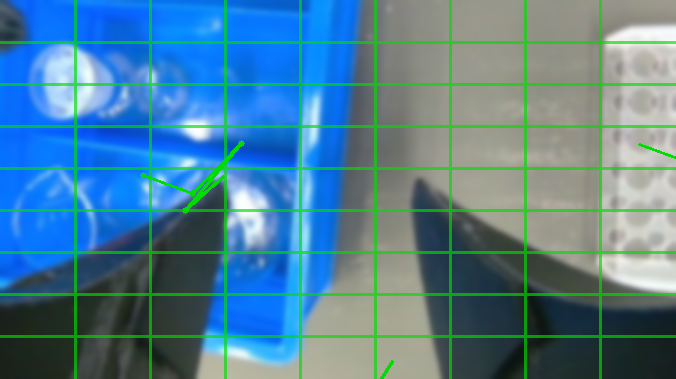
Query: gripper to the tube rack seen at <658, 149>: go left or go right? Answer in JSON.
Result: {"result": "right"}
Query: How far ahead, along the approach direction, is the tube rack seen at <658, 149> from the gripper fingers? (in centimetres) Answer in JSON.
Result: {"result_cm": 7.4}
